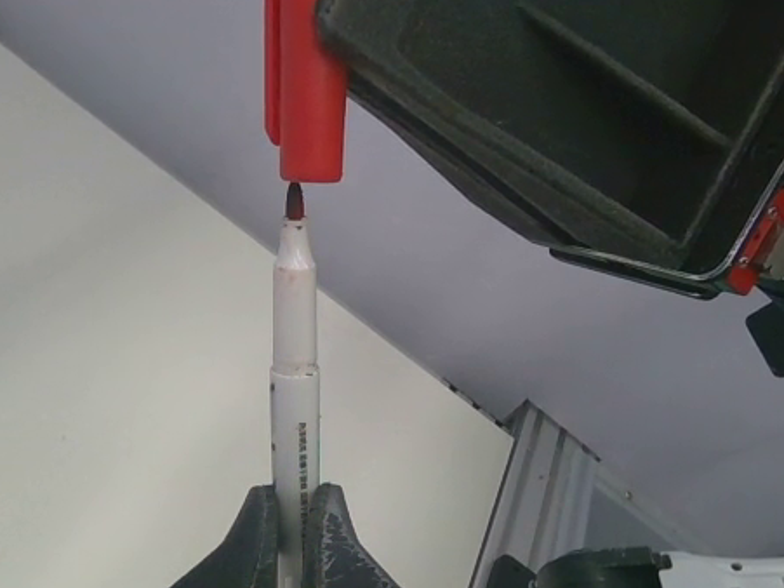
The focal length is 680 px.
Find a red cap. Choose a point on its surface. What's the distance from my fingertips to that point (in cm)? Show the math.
Where the fingertips would meet: pixel (299, 501), depth ~ 14.8 cm
Red cap: pixel (306, 80), depth ~ 10.8 cm
Ahead = object depth - fingertip depth = 10.8 - 14.8 = -4.0 cm
Right of the fingertips ~ 0.3 cm
Down from the fingertips ~ -7.4 cm
Straight-line distance = sqrt(ahead**2 + right**2 + down**2) = sqrt((-4.0)**2 + 0.3**2 + (-7.4)**2) = 8.4 cm
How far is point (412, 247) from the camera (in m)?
0.643
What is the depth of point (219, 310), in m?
0.567
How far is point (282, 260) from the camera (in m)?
0.125
